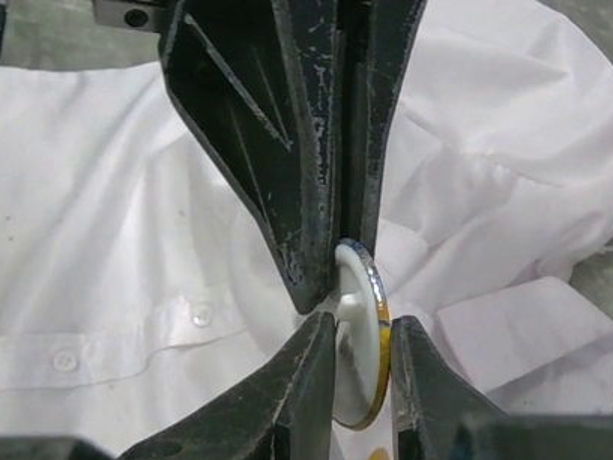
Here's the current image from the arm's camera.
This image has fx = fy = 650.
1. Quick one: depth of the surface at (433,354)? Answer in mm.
It's 113 mm away.
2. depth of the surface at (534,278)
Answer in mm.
Around 371 mm.
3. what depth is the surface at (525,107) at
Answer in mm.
Maybe 457 mm.
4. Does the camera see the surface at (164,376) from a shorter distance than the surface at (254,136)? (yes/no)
No
